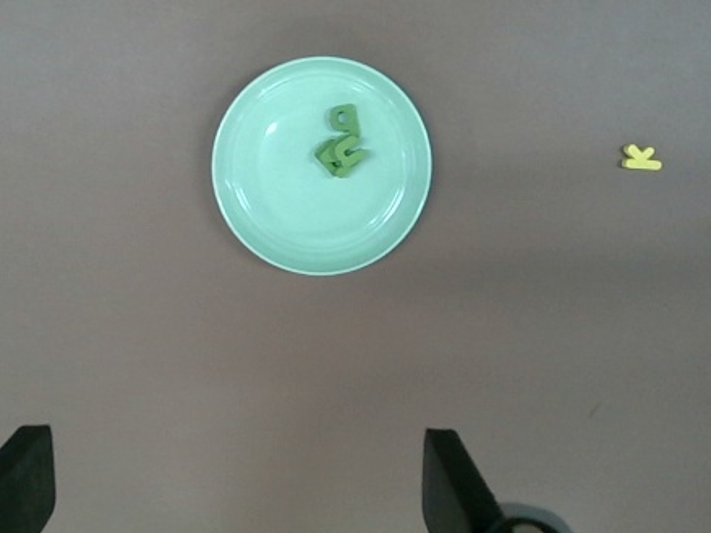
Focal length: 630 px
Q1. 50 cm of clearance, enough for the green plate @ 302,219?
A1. Yep

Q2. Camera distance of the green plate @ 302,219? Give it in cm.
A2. 60.5 cm

